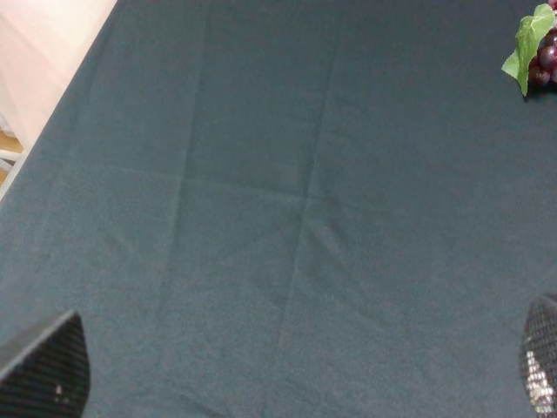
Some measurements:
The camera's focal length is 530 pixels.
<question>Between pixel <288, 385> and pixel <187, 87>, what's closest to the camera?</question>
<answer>pixel <288, 385></answer>
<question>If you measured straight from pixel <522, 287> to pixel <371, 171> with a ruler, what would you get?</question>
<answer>14.0 cm</answer>
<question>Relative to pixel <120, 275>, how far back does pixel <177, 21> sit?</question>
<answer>14.0 cm</answer>
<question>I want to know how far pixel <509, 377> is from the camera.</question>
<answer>34.6 cm</answer>
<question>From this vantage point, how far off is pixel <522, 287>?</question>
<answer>38.0 cm</answer>
